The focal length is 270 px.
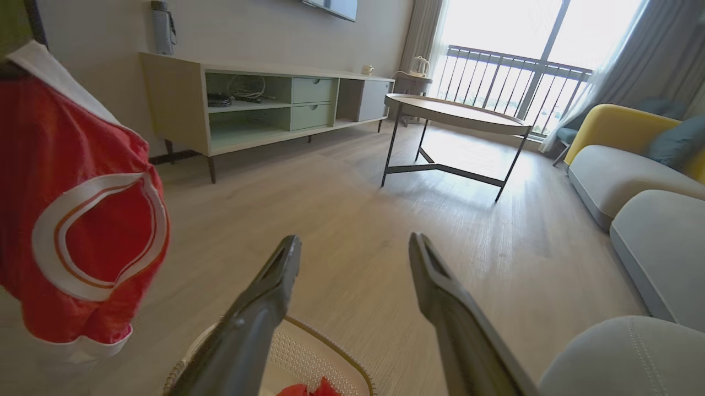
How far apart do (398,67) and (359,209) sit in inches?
119.62

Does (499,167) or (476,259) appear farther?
(499,167)

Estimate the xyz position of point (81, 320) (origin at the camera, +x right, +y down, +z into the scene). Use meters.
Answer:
(-0.295, 0.133, 0.289)

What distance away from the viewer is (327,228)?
3.666 ft

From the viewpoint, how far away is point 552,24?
301.4 centimetres

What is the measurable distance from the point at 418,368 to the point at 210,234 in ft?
2.605

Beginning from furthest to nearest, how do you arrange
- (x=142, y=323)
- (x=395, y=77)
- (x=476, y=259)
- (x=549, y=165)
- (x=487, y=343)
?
1. (x=395, y=77)
2. (x=549, y=165)
3. (x=476, y=259)
4. (x=142, y=323)
5. (x=487, y=343)

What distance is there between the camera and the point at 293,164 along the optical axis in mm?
1709

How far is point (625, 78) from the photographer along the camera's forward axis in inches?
104.00

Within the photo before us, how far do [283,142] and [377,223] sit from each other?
47.03 inches

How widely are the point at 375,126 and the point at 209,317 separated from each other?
2.761 metres

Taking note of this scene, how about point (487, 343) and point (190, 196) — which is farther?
point (190, 196)

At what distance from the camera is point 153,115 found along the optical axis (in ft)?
4.234

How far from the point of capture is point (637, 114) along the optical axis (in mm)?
2030

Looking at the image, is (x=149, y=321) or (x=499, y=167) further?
(x=499, y=167)

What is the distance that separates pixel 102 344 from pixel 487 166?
2.479m

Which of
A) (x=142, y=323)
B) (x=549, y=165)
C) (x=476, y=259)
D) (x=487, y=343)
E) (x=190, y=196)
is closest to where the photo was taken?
(x=487, y=343)

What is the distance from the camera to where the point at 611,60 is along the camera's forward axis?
8.885 feet

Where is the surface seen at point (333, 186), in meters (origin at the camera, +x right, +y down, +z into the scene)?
(-0.087, -0.068, 1.495)

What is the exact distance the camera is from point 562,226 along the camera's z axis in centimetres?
143.9

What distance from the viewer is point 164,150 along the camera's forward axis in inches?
56.42

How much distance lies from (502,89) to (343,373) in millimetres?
3992

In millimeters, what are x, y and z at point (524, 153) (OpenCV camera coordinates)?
(1931, -505, 2971)
